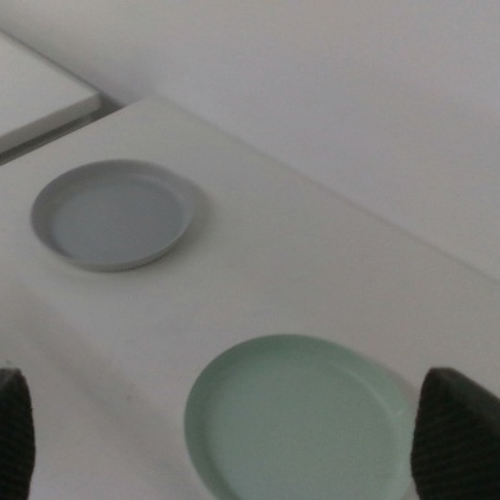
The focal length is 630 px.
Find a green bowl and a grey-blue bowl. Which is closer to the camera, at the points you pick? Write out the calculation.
Green bowl: pixel (306, 415), depth ≈ 53.1 cm
Grey-blue bowl: pixel (113, 215), depth ≈ 71.2 cm
Compare the depths: 53.1 < 71.2
Answer: green bowl
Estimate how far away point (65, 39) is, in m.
1.031
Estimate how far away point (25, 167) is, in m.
0.785
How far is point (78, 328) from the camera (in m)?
0.605
